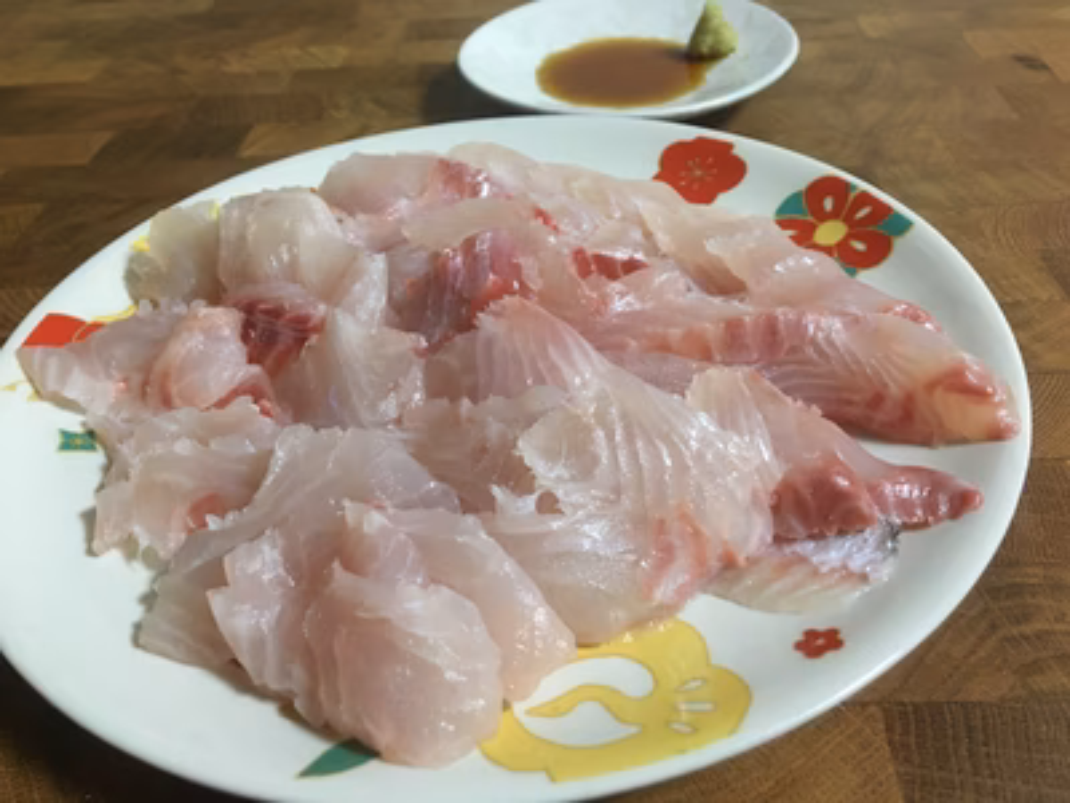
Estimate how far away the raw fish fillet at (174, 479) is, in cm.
19.7
